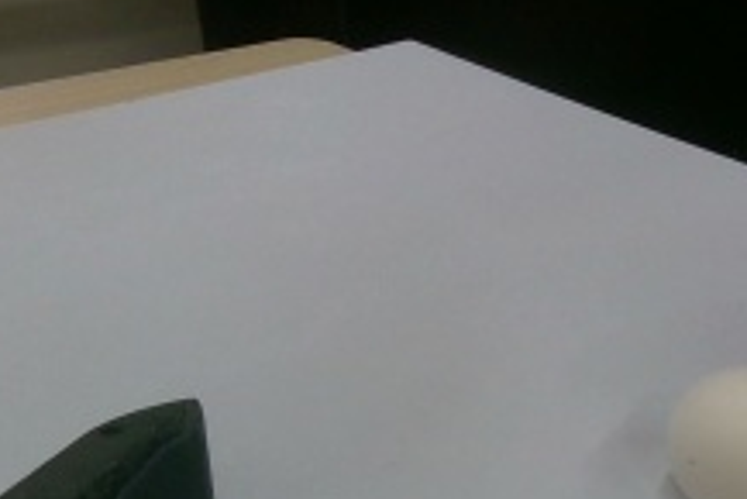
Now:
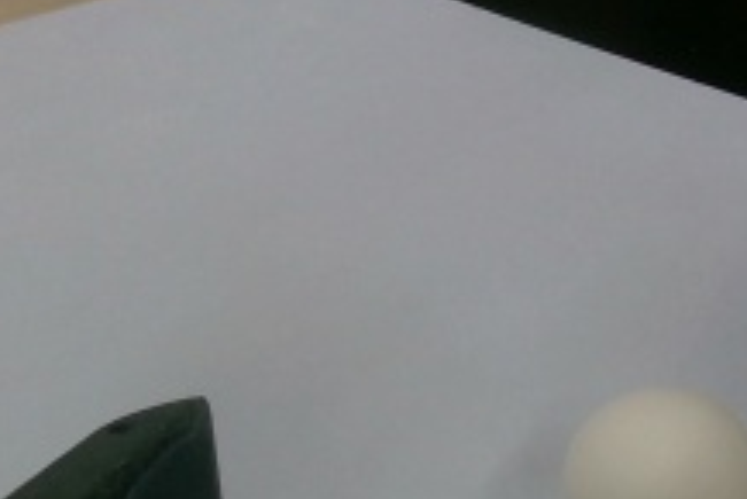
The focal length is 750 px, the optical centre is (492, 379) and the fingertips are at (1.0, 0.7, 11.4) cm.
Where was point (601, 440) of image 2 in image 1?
[703, 399]
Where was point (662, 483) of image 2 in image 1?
out of view
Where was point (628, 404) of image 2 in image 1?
[722, 376]
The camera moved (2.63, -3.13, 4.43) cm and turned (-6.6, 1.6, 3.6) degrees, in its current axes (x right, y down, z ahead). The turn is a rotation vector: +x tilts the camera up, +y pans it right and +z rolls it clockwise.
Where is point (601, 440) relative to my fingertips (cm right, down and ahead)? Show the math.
Match in image 1: (703, 399)
Lens distortion: small
Without the rotation = (703, 399) rotated by (6.6, -1.6, -3.6) degrees = (680, 300)
Shift in y = 300 − 440 = -140 px
Pixels from centre = 300 − 379 = -79 px
Depth = (focal length × move down − pixels from centre × move ahead) ÷ shift = (750 × (-3.13) − (-79) × 4.43) ÷ (-140) = (-2347.5 − (-349.97)) ÷ (-140) = -1997.53 ÷ (-140) = 14.3 cm
Right of the camera = (x − centre x) × depth ÷ focal length = (601 − 492) × 14.3 ÷ 750 = 2.1 cm
Down from the camera = (y − centre y) × depth ÷ focal length = (440 − 379) × 14.3 ÷ 750 = 1.2 cm
Offset = (right, down, depth) − fingertips = (2.1, 1.2, 14.3) − (1.0, 0.7, 11.4) = (1.1, 0.5, 2.9) cm
Would closing now pinch that exact spot? no
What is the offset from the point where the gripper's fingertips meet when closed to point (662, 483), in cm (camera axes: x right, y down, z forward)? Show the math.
Match in image 1: out of view, so can't triangulate
Depth ≈ 13.5 cm
Right of the camera = (x − centre x) × depth ÷ focal length = (662 − 492) × 13.5 ÷ 750 = 3.1 cm
Down from the camera = (y − centre y) × depth ÷ focal length = (483 − 379) × 13.5 ÷ 750 = 1.9 cm
Offset = (right, down, depth) − fingertips = (3.1, 1.9, 13.5) − (1.0, 0.7, 11.4) = (2.1, 1.2, 2.1) cm
Would closing now pinch that exact spot? no
